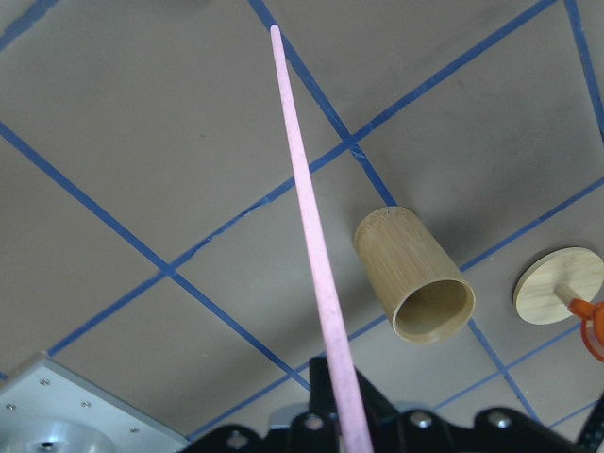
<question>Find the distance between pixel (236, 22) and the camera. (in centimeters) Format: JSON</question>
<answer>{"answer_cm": 36.6}</answer>
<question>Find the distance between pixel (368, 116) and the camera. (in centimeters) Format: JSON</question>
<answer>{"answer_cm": 42.9}</answer>
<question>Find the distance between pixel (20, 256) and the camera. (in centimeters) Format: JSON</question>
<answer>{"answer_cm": 44.2}</answer>
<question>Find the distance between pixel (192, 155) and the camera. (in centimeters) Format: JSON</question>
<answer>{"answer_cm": 41.9}</answer>
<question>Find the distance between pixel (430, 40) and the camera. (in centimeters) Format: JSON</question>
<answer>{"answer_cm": 40.1}</answer>
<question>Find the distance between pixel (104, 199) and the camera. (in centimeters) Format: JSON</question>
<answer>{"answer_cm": 42.7}</answer>
